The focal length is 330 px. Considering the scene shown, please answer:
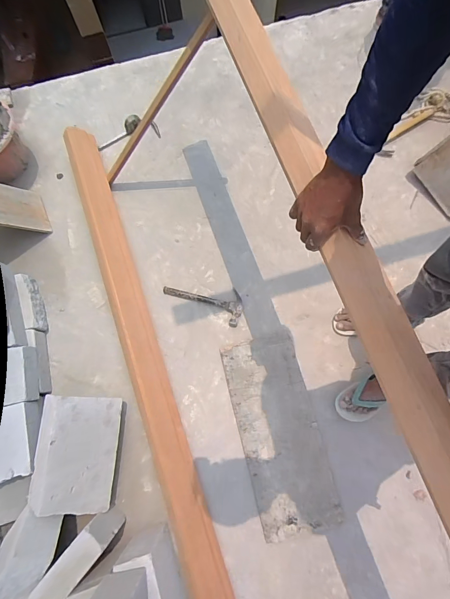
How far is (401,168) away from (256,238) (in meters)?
0.58

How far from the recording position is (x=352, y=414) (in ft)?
3.30

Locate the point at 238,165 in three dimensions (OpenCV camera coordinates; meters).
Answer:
(0.051, -0.520, 1.272)

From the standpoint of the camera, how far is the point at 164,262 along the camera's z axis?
1167 mm

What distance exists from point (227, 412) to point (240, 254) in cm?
54.4

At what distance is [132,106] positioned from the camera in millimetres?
1305

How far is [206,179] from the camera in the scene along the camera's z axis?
4.103ft

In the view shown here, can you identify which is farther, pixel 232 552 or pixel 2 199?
pixel 2 199

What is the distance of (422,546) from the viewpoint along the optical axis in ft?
3.13

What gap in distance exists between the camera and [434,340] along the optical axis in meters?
1.10

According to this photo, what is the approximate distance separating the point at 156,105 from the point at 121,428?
98.0cm

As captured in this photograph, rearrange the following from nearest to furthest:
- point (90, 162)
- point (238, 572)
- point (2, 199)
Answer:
point (238, 572), point (2, 199), point (90, 162)

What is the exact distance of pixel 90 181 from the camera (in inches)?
48.10

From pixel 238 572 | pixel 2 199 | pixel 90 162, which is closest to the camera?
pixel 238 572

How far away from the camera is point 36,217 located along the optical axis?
45.62 inches

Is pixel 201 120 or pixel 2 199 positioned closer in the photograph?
pixel 2 199

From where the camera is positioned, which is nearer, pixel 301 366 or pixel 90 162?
pixel 301 366

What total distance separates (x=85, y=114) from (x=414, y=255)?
1.35 metres

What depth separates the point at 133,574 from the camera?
749 millimetres

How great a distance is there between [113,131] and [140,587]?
143.8 centimetres

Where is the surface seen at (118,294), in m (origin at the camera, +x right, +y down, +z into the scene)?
(-0.339, -0.016, 1.045)

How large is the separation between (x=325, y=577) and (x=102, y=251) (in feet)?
4.01

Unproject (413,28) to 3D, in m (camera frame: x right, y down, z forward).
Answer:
(0.189, -0.271, 0.328)
